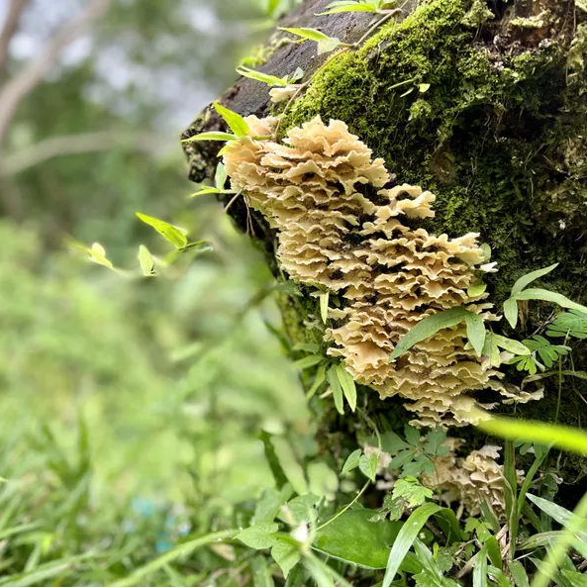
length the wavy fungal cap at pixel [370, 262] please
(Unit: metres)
0.248 m
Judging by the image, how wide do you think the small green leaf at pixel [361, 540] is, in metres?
0.038 m
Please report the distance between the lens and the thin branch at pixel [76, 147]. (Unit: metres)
3.028 m
